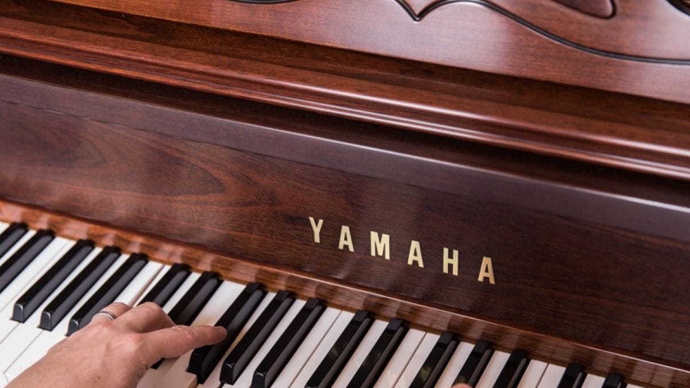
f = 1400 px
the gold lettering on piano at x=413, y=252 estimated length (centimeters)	13.9
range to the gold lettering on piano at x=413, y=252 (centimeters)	100.5
